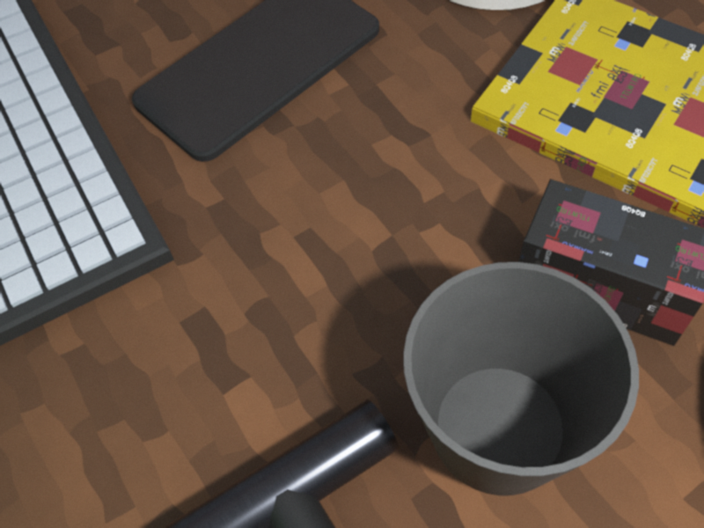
Please determine whether the phone at <251, 71> is closer to the camera than the cup at <519, 375>. Write 1 for yes and 0 for no.
0
distance from camera to the spot at pixel <242, 47> in centimetres? Digits only.
51.1
Looking at this photo, would you say the spot at pixel <438, 13> is nearer to the camera than the spot at pixel <565, 233>? Write 1 for yes and 0 for no.
0
Give me the direct distance from the cup at <519, 375> to the box at <621, 257>. [centimetres] Digits only.
7.4
depth of the box at <621, 257>
[centimetres] Digits only.
37.5
For this image, determine the depth of the spot at pixel <449, 296>. [centimetres] Digits only.
34.1
Give me the range from the camera to the spot at pixel <611, 470>. [centimetres] Digits only.
37.0
At what distance from the camera does the spot at pixel <473, 346> appear in centimetres? Digits only.
37.8
